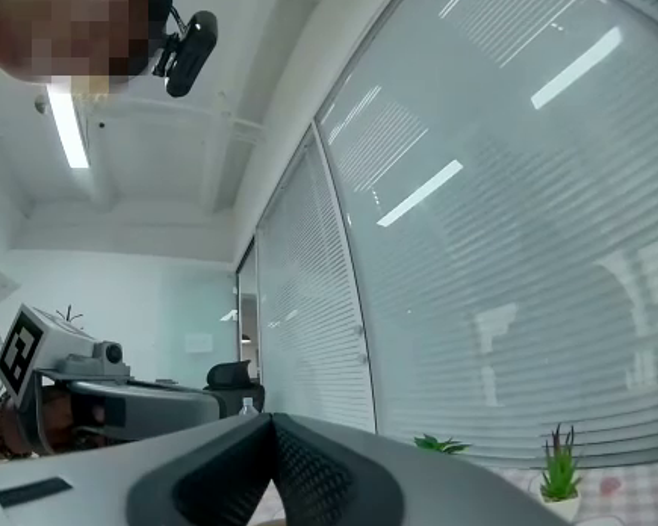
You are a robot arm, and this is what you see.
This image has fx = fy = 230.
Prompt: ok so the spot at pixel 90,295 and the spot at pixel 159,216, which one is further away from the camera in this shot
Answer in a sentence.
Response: As for the spot at pixel 90,295 and the spot at pixel 159,216, the farther away is the spot at pixel 159,216.

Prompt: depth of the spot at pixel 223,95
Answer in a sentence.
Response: The spot at pixel 223,95 sits 1.81 meters from the camera.

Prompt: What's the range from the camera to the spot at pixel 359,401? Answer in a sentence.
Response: The camera sees the spot at pixel 359,401 at a depth of 0.71 meters.

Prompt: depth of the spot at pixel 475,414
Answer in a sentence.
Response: Measured from the camera, the spot at pixel 475,414 is 0.43 meters away.

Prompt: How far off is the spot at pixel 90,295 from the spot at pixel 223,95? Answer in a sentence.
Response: The distance of the spot at pixel 223,95 from the spot at pixel 90,295 is about 2.49 meters.

